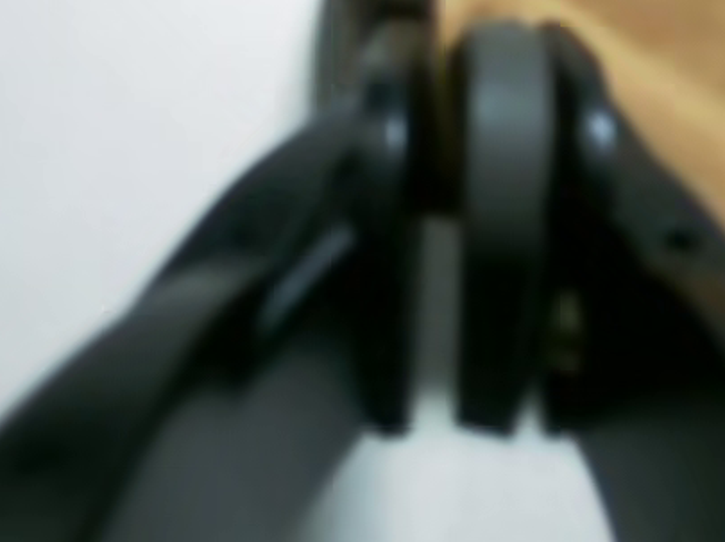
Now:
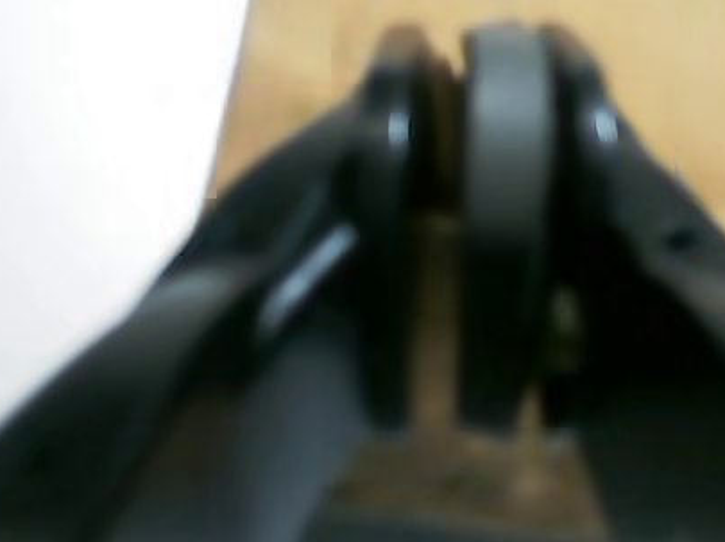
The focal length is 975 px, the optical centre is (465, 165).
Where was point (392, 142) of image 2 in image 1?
on the gripper
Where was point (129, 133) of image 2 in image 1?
out of view
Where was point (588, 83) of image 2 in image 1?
on the gripper
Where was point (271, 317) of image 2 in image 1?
on the gripper
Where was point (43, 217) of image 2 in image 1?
out of view
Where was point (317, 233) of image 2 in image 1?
on the gripper
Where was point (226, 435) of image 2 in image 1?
on the gripper
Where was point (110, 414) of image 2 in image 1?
on the gripper
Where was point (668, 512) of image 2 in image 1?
on the gripper
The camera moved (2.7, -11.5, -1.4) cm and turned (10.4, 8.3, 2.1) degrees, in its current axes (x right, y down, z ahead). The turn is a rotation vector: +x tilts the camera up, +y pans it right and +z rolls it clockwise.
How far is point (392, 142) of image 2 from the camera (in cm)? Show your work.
In image 1: it moves with the camera, so can't triangulate
Estimated depth ≈ 9.8 cm
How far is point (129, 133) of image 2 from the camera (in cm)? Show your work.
In image 1: out of view, so can't triangulate
Estimated depth ≈ 20.4 cm
